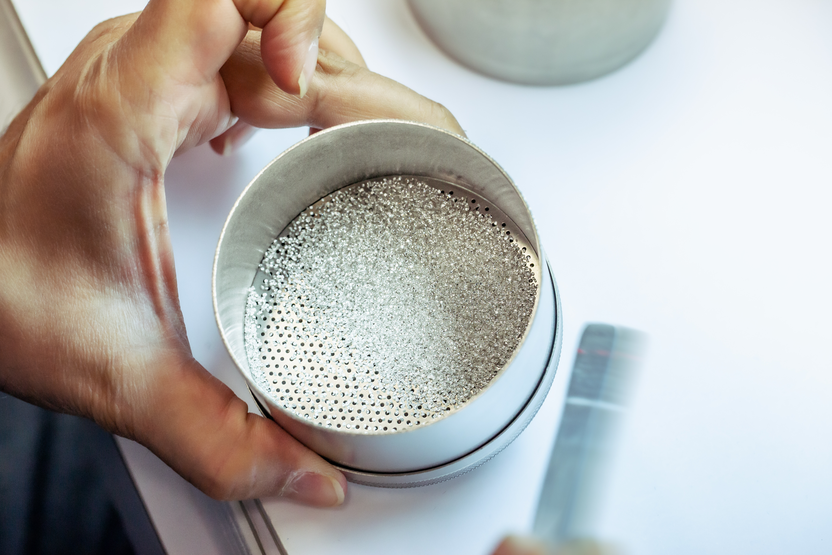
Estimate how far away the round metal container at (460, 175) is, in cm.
35.7
